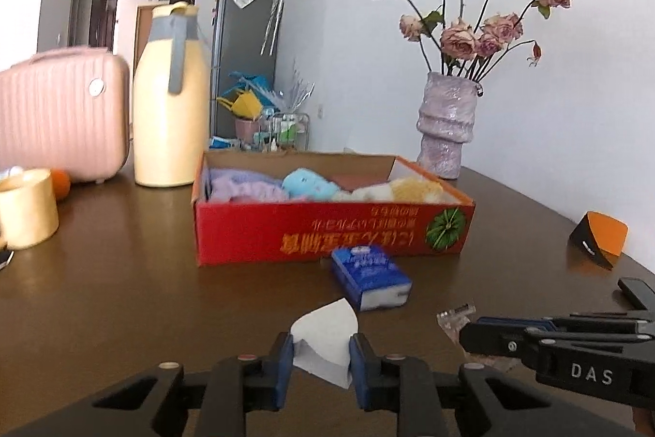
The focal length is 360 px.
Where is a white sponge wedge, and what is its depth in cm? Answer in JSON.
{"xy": [325, 341], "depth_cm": 14.0}
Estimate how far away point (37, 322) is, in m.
0.245
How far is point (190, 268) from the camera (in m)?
0.359
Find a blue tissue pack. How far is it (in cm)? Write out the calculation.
Location: (368, 275)
Endpoints: (337, 281), (403, 272)
Size in the image = √((403 - 337)² + (281 - 272)²) = 67 px
Real size ≈ 6.4 cm
Depth = focal length · real size / size in the image = 360 · 6.4 / 67 = 34.4 cm
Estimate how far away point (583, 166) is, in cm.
63.4
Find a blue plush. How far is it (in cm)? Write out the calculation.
Location: (305, 183)
Endpoints: (282, 182), (338, 186)
Size in the image = √((338 - 282)² + (186 - 182)²) = 56 px
Real size ≈ 8.5 cm
Depth = focal length · real size / size in the image = 360 · 8.5 / 56 = 54.6 cm
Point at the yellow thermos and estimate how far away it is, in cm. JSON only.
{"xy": [170, 99], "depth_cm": 50.0}
